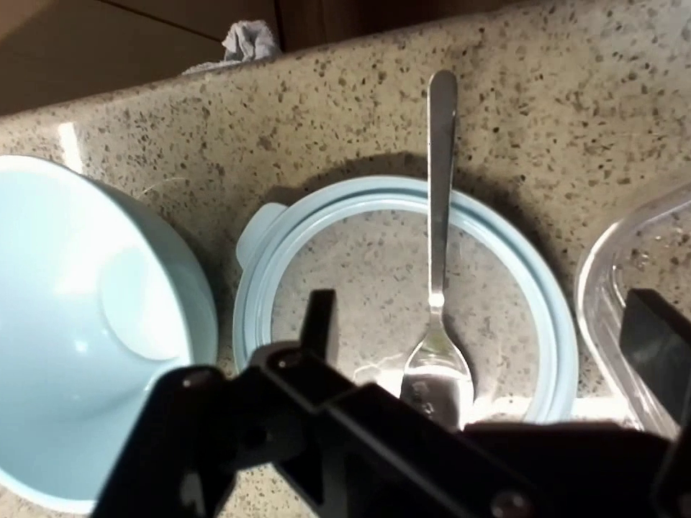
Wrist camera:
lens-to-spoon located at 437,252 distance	11 inches
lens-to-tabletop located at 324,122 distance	11 inches
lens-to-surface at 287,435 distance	5 inches
